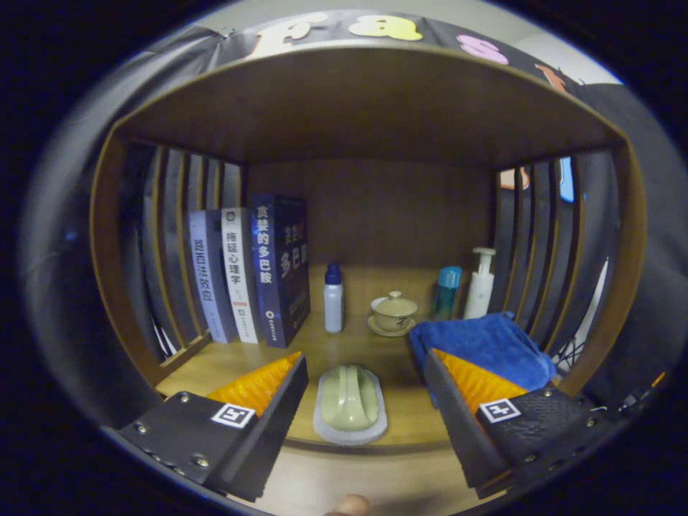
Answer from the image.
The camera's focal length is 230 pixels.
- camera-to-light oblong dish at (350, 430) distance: 15.8 cm.
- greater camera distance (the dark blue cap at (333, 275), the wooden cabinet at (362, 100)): The dark blue cap.
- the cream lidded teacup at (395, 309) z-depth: 37.3 cm.
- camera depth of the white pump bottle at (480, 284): 37.2 cm.
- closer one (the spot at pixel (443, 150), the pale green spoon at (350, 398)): The pale green spoon at (350, 398).
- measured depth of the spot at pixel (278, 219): 32.6 cm.
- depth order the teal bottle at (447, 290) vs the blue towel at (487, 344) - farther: The teal bottle.
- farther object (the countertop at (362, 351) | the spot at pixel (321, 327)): The spot at pixel (321, 327).
